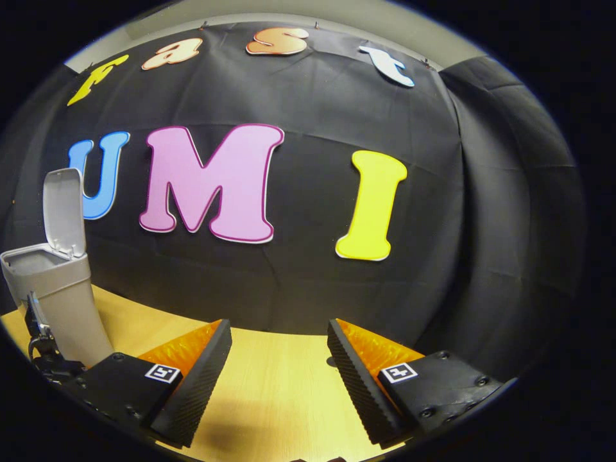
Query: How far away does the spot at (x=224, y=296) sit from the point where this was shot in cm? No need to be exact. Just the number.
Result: 48
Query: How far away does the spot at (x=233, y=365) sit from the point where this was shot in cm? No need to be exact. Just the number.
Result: 35
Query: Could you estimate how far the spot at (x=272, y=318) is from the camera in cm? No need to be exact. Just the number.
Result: 51
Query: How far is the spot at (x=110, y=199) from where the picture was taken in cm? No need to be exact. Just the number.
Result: 36
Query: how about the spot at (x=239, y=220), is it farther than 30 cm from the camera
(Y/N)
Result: Y
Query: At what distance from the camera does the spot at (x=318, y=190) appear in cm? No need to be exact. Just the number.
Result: 45
